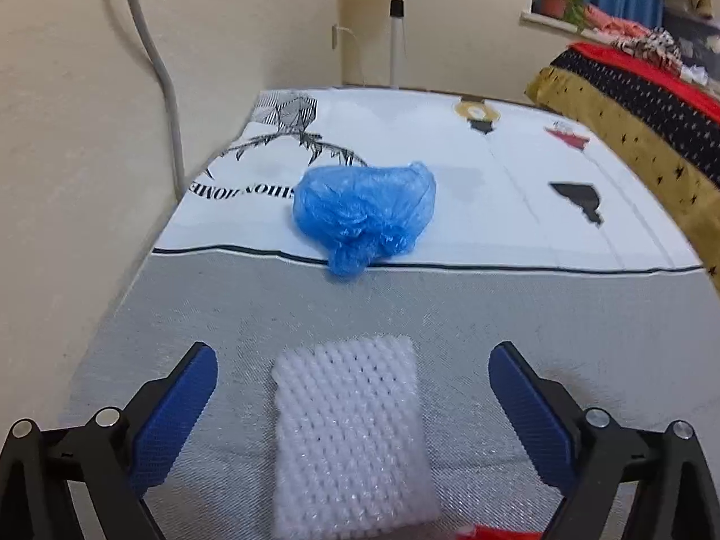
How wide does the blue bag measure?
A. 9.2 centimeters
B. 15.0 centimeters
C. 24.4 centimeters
A.
